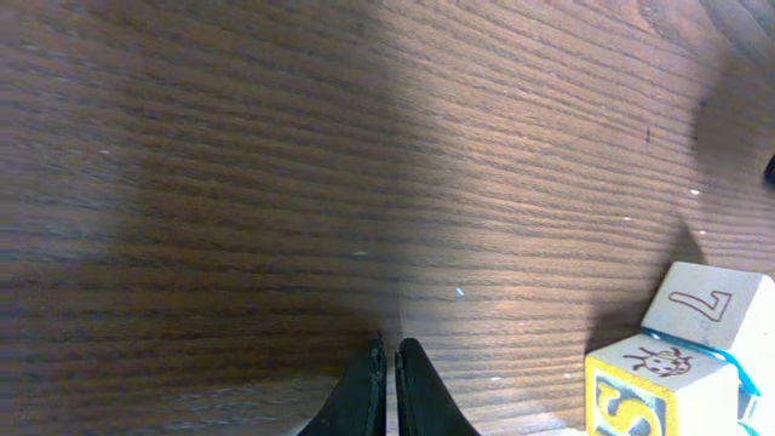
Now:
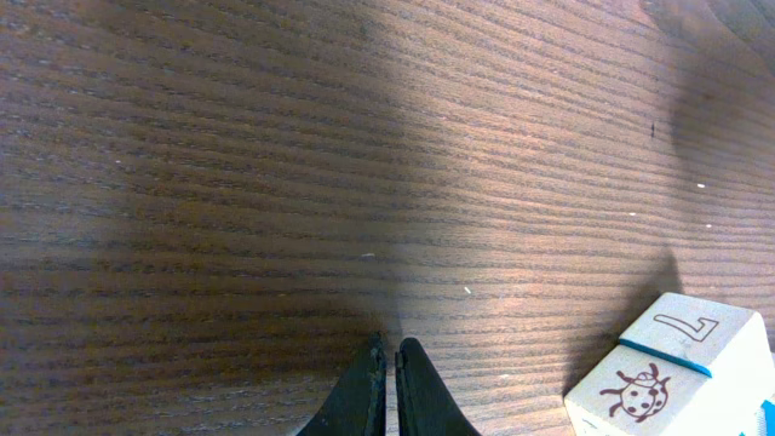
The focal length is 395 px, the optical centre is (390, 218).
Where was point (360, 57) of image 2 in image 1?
[356, 53]
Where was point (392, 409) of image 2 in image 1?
moved
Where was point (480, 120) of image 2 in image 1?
[475, 120]
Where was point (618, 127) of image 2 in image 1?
[614, 131]
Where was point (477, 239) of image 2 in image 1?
[470, 240]
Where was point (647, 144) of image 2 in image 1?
[642, 149]
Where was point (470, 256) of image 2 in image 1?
[463, 257]
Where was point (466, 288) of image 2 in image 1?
[459, 290]
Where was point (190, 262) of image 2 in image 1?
[177, 256]
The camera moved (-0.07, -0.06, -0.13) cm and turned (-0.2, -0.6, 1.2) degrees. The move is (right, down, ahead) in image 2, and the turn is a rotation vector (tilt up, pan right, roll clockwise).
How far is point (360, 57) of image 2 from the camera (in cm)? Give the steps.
Same point in image 1: (356, 53)
Lens distortion: small
Without the rotation = (356, 53) rotated by (0.2, 0.6, -1.2) degrees = (357, 52)
Shift in y = 52 - 57 = -5 px, too small to triangulate
Depth by eye: about 9.5 cm
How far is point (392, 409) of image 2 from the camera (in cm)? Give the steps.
Same point in image 1: it moved, so can't triangulate
Depth by eye: about 10.2 cm
